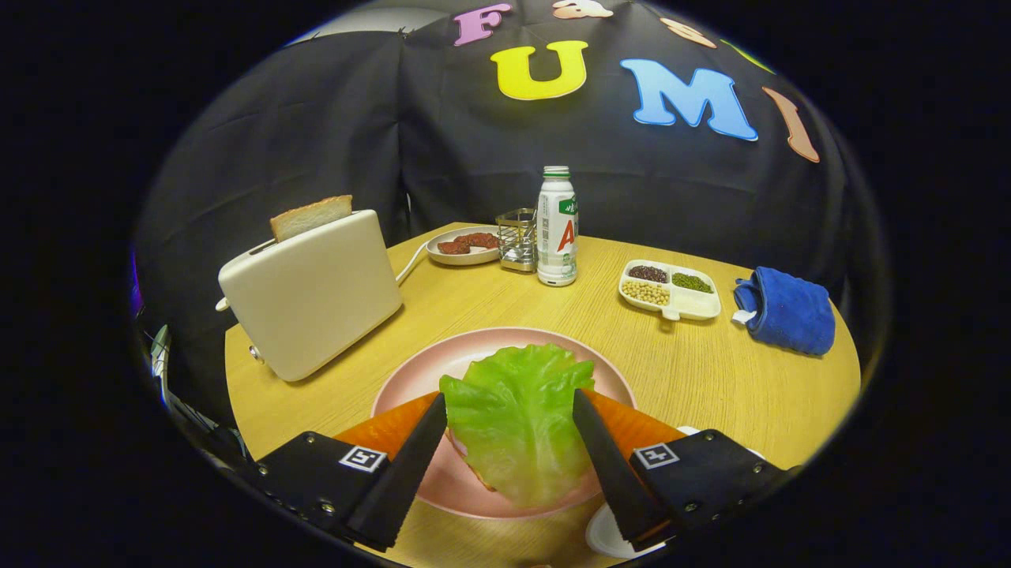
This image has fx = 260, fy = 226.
Prompt: When you look at this photo, can you tell me which of the two, the white bottle or the green lettuce leaf, is positioned farther away from the camera that took it?
A. the white bottle
B. the green lettuce leaf
Response: A.

Prompt: narrower than 1 inch, the white bottle?
A. Yes
B. No
Response: B.

Prompt: how far is it the white bottle located at (557, 229) to the pink plate located at (411, 378)
A. 73.9 inches
B. 10.9 inches
C. 20.7 inches
D. 39.1 inches
Response: B.

Prompt: What depth would a depth sensor at the camera report for the pink plate?
A. 5.5 inches
B. 8.2 inches
C. 12.3 inches
D. 18.4 inches
Response: B.

Prompt: If I'm looking through this camera, how far away is the metal holder?
A. 24.3 inches
B. 16.6 inches
Response: B.

Prompt: distance from the cream toaster located at (316, 296) to the green lettuce leaf located at (517, 414)?
A. 9.4 inches
B. 6.1 inches
Response: A.

